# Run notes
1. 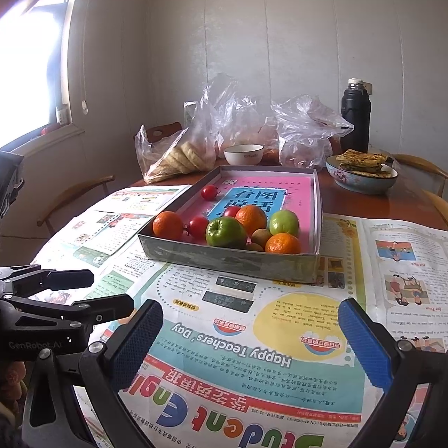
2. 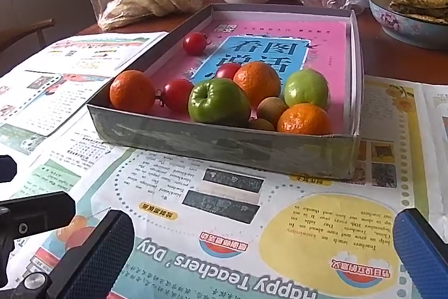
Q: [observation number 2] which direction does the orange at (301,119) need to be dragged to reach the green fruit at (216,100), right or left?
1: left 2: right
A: 1
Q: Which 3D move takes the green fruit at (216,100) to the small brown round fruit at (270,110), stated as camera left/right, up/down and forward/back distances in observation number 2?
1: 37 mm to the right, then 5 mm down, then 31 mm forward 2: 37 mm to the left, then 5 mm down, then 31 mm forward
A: 1
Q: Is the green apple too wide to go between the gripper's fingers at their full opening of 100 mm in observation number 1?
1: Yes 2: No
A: 2
